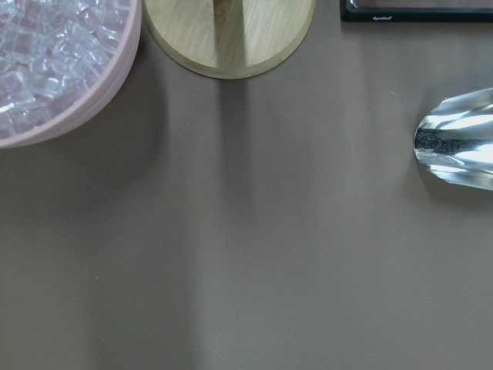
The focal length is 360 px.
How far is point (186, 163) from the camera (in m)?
0.307
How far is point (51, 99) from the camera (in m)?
0.239
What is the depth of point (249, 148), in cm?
31.0
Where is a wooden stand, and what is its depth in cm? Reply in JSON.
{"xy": [221, 38], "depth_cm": 30.2}
